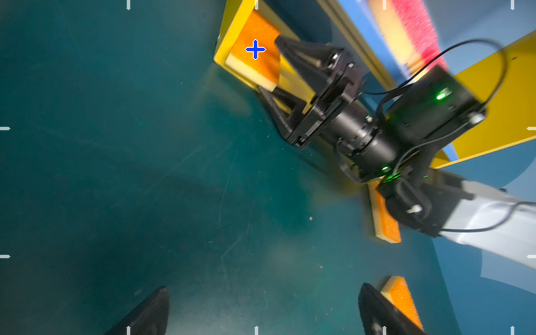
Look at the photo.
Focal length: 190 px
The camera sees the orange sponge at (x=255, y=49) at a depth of 245 millimeters.
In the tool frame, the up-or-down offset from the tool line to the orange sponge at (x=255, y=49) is 124 millimeters up.
